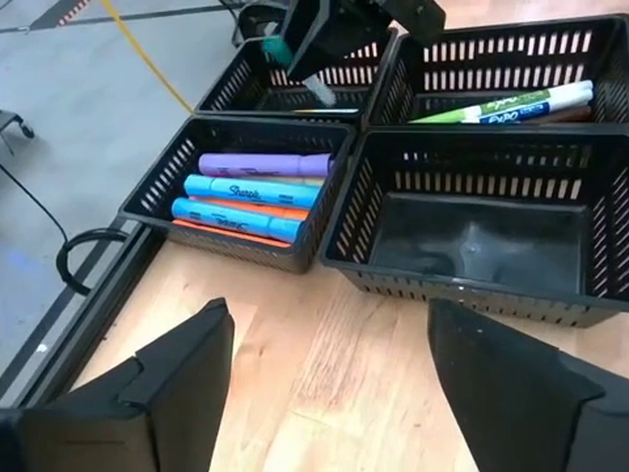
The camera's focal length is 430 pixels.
Q: Guess how far the point at (21, 168) is from the lens.
A: 2.15 meters.
Q: Guess how far the point at (37, 317) is from the lens.
A: 1.51 meters.
Q: Guess how far the point at (156, 298) is from the lens.
A: 0.32 meters.
Q: Guess how far the point at (219, 190) is from the lens.
A: 0.33 meters.
Q: Guess how far the point at (191, 332) is from the lens.
A: 0.08 meters.
